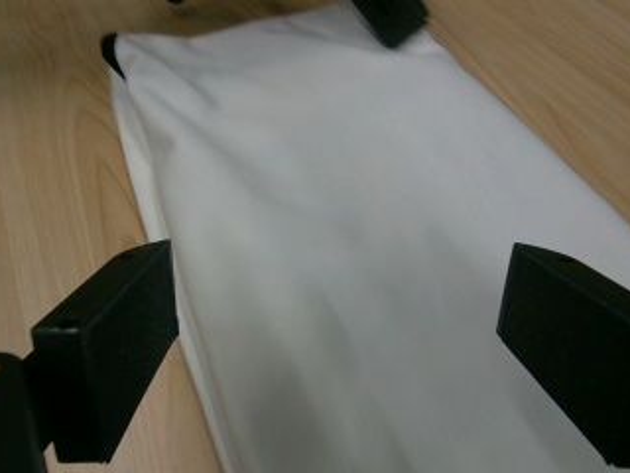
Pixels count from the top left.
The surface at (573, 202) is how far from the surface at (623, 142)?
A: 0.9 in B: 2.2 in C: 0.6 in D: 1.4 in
B

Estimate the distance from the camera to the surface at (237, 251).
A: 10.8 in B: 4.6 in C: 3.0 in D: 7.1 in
D

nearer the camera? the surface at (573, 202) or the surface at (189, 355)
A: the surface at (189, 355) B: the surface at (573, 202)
A

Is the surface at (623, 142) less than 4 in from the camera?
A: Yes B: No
B

